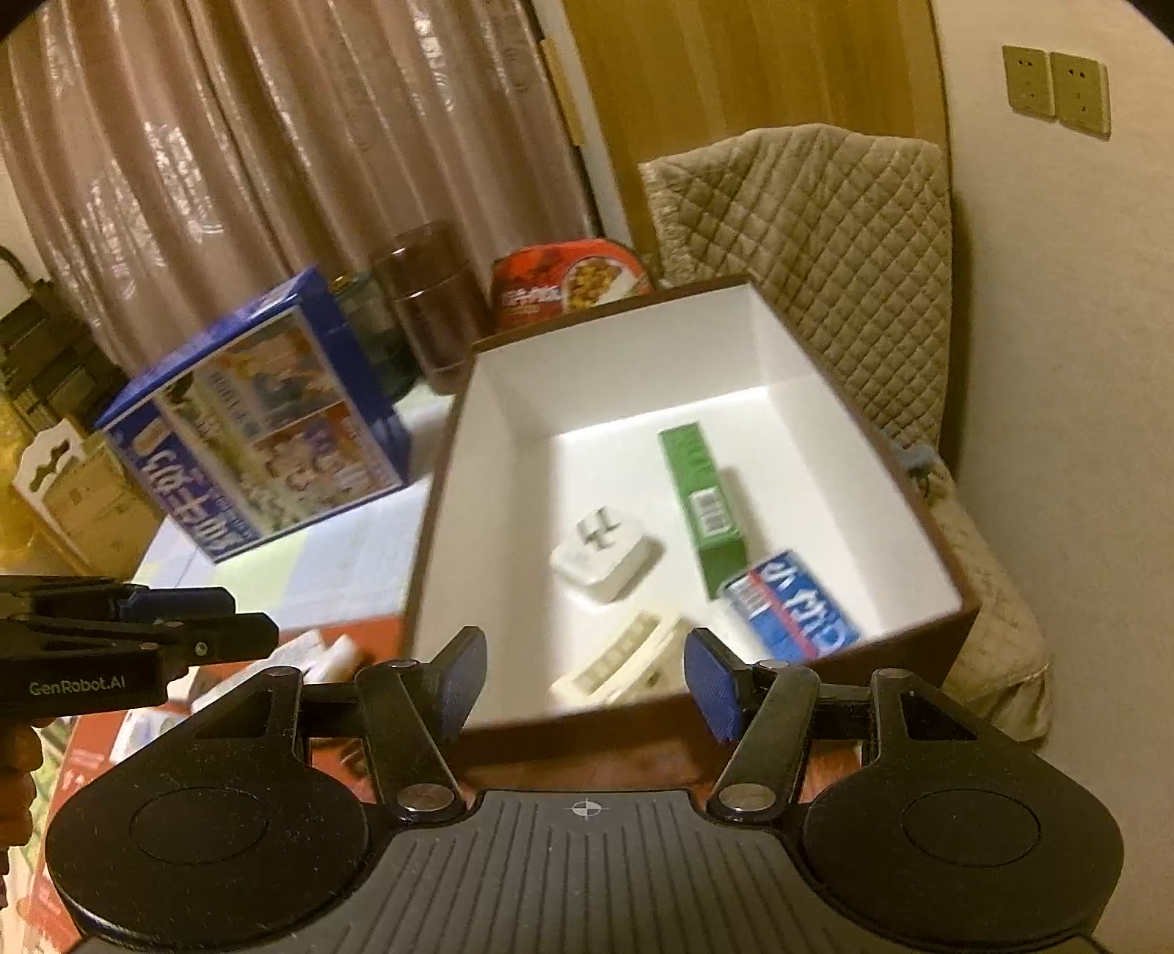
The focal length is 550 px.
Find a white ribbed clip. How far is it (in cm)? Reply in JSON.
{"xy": [624, 661], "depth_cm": 31.5}
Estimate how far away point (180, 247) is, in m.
1.235
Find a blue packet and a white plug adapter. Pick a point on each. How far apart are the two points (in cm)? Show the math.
Blue packet: at (793, 606), depth ≈ 28.7 cm
White plug adapter: at (606, 551), depth ≈ 36.3 cm
Gap in the image plane ≈ 10.4 cm
Depth gap = 36.3 − 28.7 = 7.6 cm
Straight-line distance = √(gap in the image plane² + depth gap²) = √(10.4² + 7.6²) = 12.9 cm
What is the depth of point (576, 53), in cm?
49.0
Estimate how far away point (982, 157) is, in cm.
47.4
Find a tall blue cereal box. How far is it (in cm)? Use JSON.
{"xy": [257, 441], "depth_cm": 45.5}
